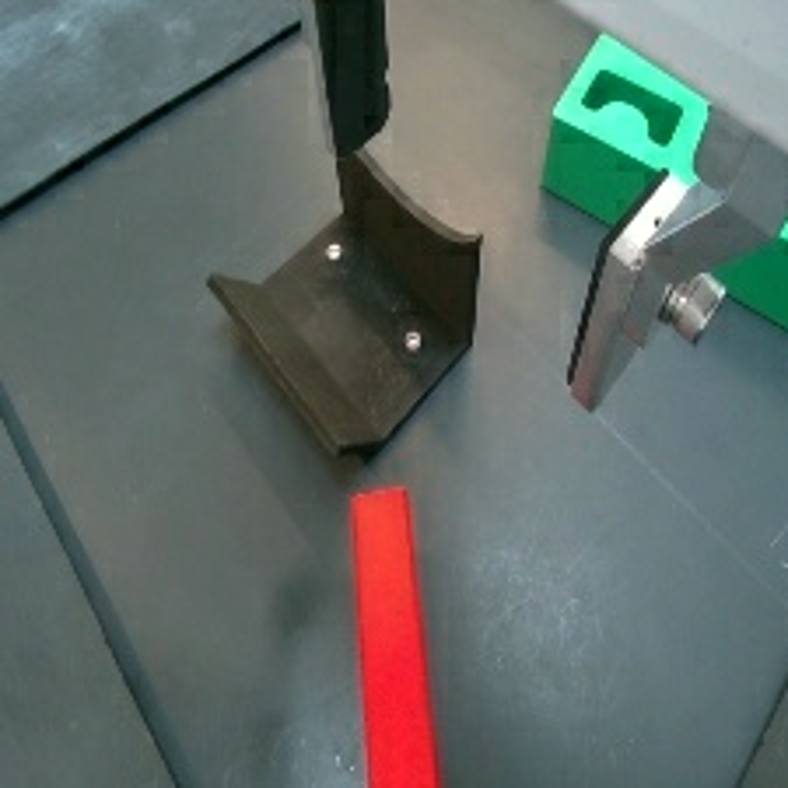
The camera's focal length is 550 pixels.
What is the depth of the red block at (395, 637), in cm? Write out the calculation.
Physical span ≈ 2.5 cm
Endpoints: (360, 640), (426, 636)
Apparent span = √((426 − 360)² + (640 − 636)²) = 66 px
Distance = focal length × physical span / apparent span = 550 × 2.5 / 66 = 20.8 cm
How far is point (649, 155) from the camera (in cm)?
34.9
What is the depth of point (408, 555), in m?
0.223
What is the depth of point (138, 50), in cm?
42.2
